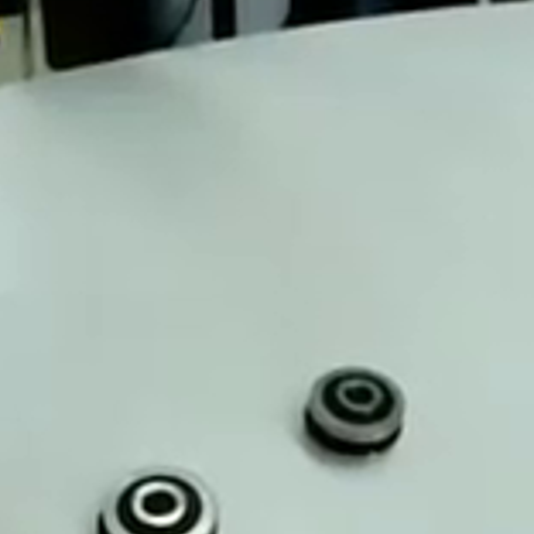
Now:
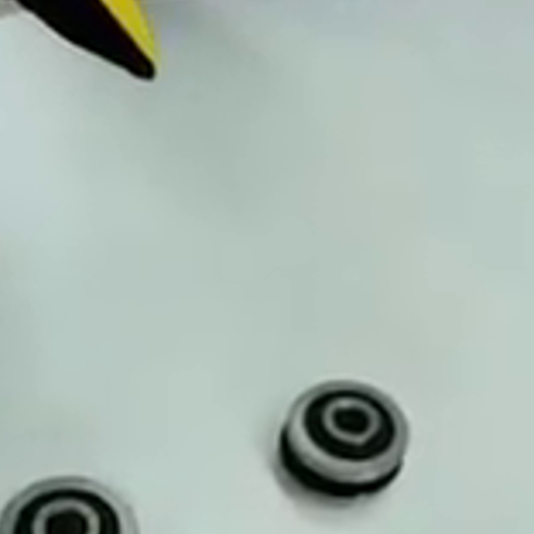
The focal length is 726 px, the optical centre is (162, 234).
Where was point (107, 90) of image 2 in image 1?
[85, 151]
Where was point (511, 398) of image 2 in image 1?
[477, 364]
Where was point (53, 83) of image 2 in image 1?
[35, 149]
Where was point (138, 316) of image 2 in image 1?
[161, 338]
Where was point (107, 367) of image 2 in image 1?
[146, 381]
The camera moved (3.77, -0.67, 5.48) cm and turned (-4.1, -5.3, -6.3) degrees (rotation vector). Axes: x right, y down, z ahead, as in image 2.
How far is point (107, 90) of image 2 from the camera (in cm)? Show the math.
Same point in image 1: (85, 151)
Lens distortion: small
Corrected for the turn = (85, 151) rotated by (4.1, 5.3, 6.3) degrees = (164, 94)
Parallax in x = 164 − 107 = 57 px
Pixels from centre = 164 − 162 = 2 px
Depth = (focal length × move right − pixels from centre × move ahead) / parallax = (726 × 3.77 − 2 × 5.48) / 57 = (2737.02 − 10.96) / 57 = 2726.06 / 57 = 47.8 cm
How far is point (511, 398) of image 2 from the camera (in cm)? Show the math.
Same point in image 1: (477, 364)
Lens distortion: too large to triangulate
Estimated depth ≈ 25.9 cm
